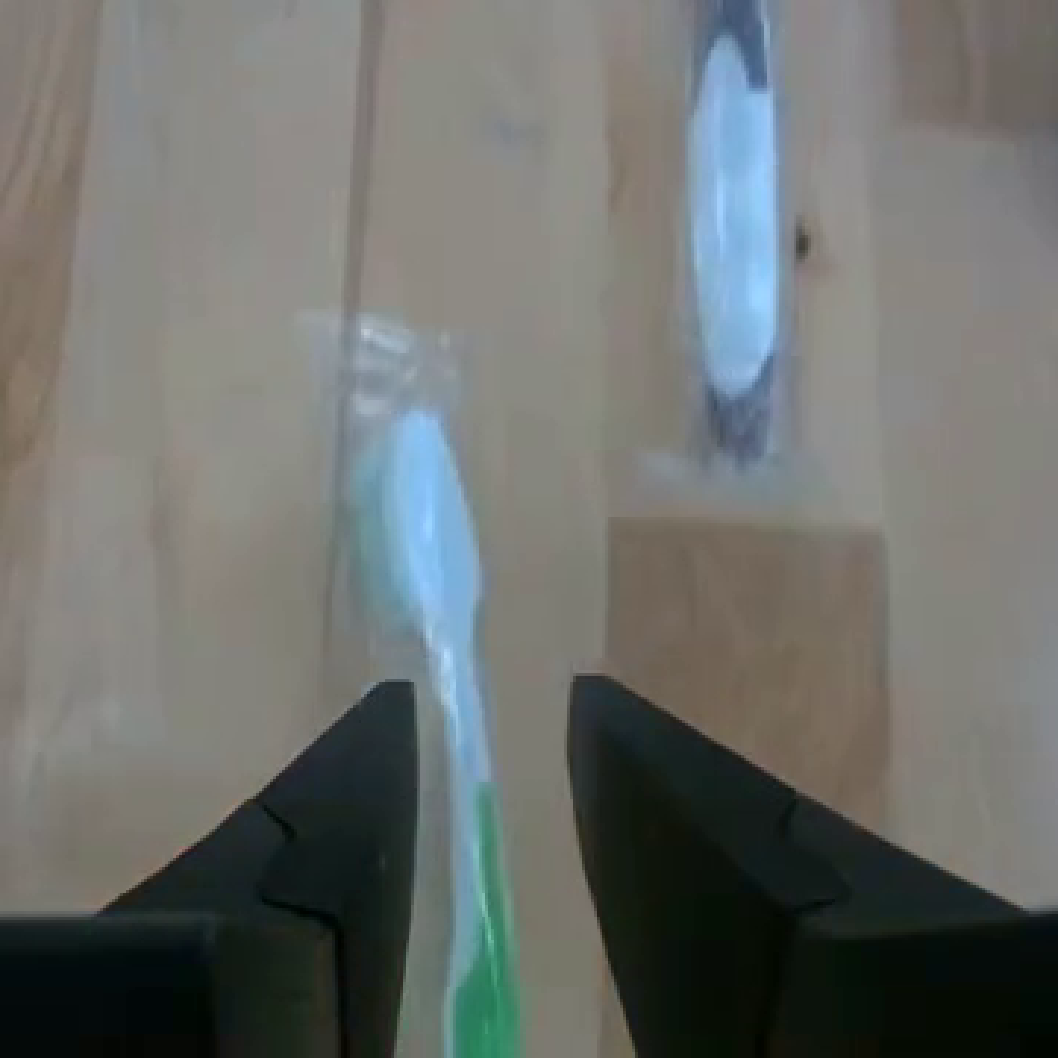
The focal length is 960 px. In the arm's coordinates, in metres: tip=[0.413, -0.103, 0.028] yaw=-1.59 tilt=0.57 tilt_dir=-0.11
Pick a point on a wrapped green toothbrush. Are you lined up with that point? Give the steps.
Wrapped green toothbrush: pixel (433, 589)
Spot straight below the gripper: (470, 714)
Offset right in the picture ≈ -0.005 m
Offset up in the picture ≈ 0.019 m
Picture right, in the arm's axes = (cos(yaw), sin(yaw)) = (cos(-1.59), sin(-1.59)) = (-0.019, -1.000)
Picture up, in the arm's axes = (-sin(yaw), cos(yaw)) = (1.000, -0.019)
Move = offset right × picture right + offset up × picture up = -0.005 × (-0.019, -1.000) + 0.019 × (1.000, -0.019) = (0.019, 0.005) m
Target = tip + move = (0.413, -0.103) + (0.019, 0.005) = (0.432, -0.098) m
Length of the move = √(0.019² + 0.005²) = 0.01965 m
Lined up (within 0.02 m)? 0.01965 < 0.02, so yes
